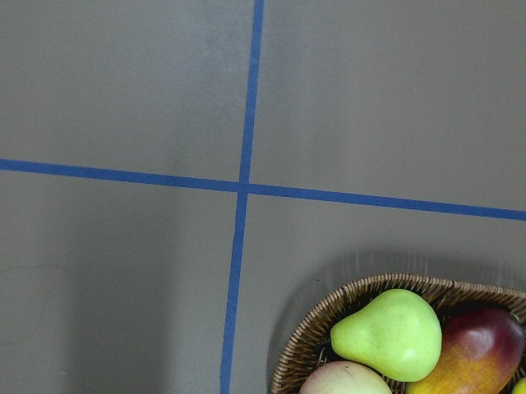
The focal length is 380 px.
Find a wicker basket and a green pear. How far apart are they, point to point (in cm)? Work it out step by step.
Wicker basket: at (442, 293), depth: about 35.2 cm
Green pear: at (393, 336), depth: about 30.3 cm
Offset across the image: about 6.6 cm
Depth offset = 35.2 - 30.3 = 4.9 cm
Distance = sqrt(offset across the image^2 + depth offset^2) = sqrt(6.6^2 + 4.9^2) = 8.2 cm
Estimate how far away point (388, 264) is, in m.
0.384
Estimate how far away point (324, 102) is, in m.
0.394
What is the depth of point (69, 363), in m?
0.343
